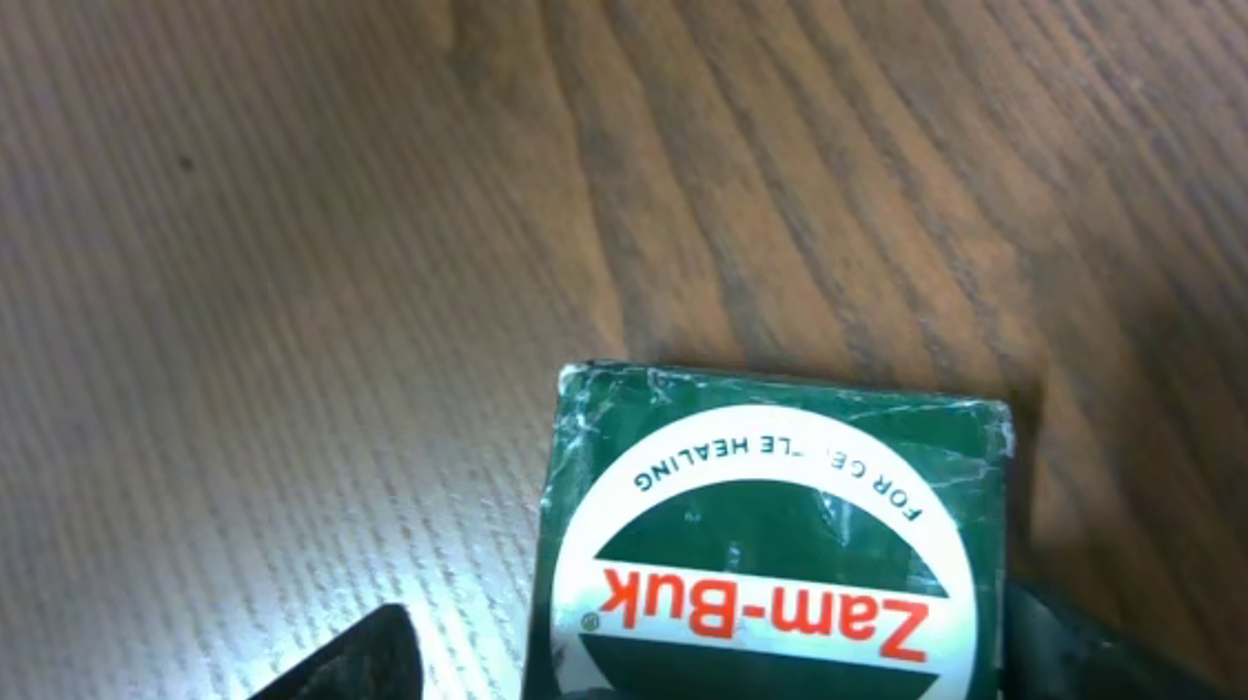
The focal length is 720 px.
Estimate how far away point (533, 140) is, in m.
0.137
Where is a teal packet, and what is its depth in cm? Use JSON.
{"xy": [765, 639], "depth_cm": 9.2}
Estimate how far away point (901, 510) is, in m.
0.094
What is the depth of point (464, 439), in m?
0.128
